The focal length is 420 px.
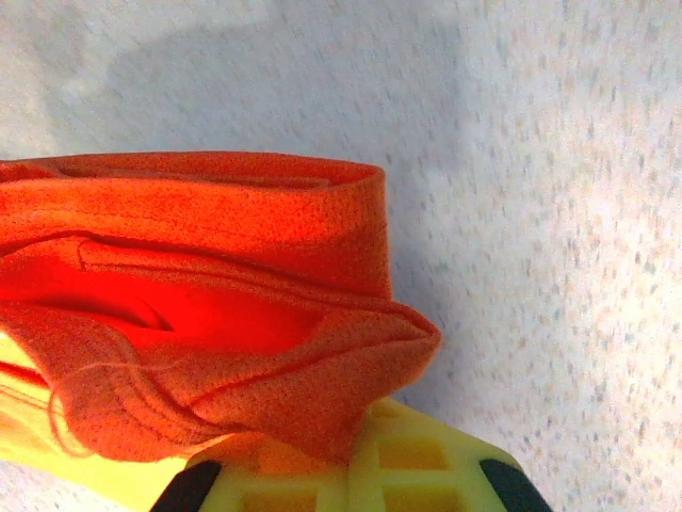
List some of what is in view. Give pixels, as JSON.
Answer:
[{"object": "fabric", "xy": [266, 363]}]

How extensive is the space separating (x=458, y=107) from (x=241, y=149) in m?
0.152

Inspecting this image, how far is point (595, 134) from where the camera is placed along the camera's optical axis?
0.214 meters

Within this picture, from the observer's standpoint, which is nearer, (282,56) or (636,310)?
(636,310)

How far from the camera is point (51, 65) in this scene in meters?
0.386

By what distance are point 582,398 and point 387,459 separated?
18.6 cm

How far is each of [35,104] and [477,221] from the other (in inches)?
16.59

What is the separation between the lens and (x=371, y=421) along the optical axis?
0.076m

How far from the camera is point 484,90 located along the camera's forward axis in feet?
0.775

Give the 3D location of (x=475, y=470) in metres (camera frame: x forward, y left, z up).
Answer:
(0.060, -0.019, -0.030)

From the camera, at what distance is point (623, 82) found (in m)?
0.210

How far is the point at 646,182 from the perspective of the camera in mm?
205

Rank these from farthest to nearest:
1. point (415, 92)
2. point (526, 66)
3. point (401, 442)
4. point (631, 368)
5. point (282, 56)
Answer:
1. point (282, 56)
2. point (415, 92)
3. point (526, 66)
4. point (631, 368)
5. point (401, 442)

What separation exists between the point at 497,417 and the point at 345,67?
9.09 inches

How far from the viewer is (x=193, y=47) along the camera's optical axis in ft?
1.051

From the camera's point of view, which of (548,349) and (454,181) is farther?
(454,181)

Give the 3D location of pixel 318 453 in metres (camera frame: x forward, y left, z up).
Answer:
(0.068, 0.004, -0.032)

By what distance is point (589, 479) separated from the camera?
210 mm
